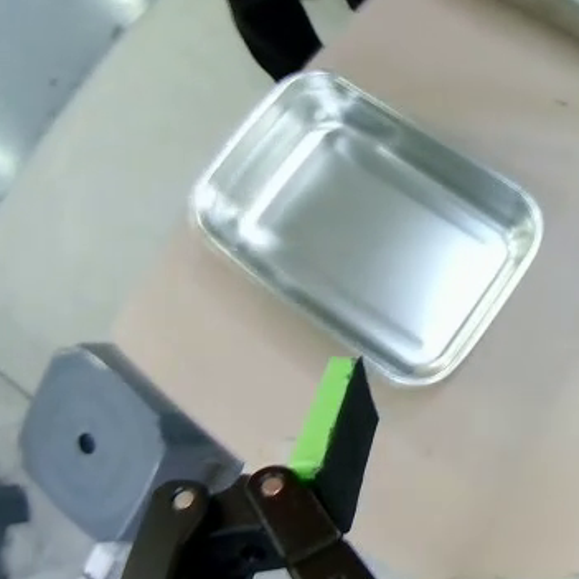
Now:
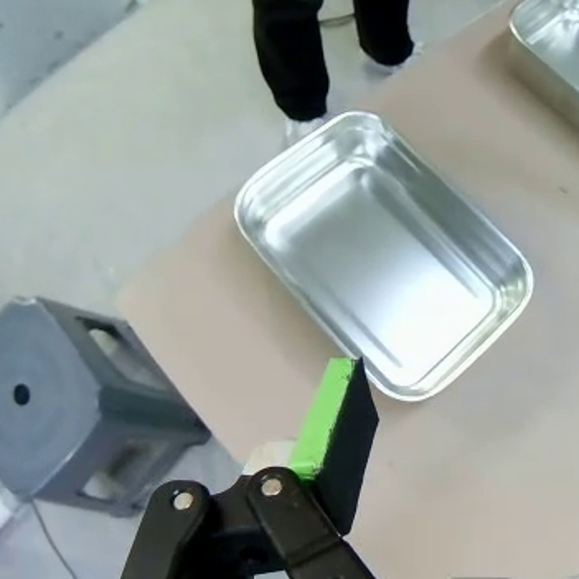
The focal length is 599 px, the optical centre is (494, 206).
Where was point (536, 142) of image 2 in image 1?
[522, 57]
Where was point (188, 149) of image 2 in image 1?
[206, 155]
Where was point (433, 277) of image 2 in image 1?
[436, 236]
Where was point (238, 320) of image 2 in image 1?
[236, 331]
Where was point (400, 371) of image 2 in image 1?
[419, 348]
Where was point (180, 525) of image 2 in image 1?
on the gripper
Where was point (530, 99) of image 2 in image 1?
[505, 12]
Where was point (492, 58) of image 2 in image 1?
out of view
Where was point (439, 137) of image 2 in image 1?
[412, 78]
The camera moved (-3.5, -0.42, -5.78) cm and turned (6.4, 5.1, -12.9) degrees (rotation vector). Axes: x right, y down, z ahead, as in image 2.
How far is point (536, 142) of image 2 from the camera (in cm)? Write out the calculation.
In image 1: (522, 57)
Lens distortion: small
Without the rotation = (522, 57) rotated by (-6.4, -5.1, 12.9) degrees = (493, 130)
Disparity in x = 493 - 536 = -43 px
Pixels from centre = 493 - 494 = -1 px
Depth = (focal length * move right - pixels from centre * move ahead) / disparity = (599 * (-3.5) - (-1) * (-5.78)) / (-43) = (-2096.5 - 5.78) / (-43) = -2102.28 / (-43) = 48.9 cm
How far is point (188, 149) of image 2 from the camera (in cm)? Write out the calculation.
In image 1: (206, 155)
Lens distortion: too large to triangulate
Estimated depth: about 135.7 cm
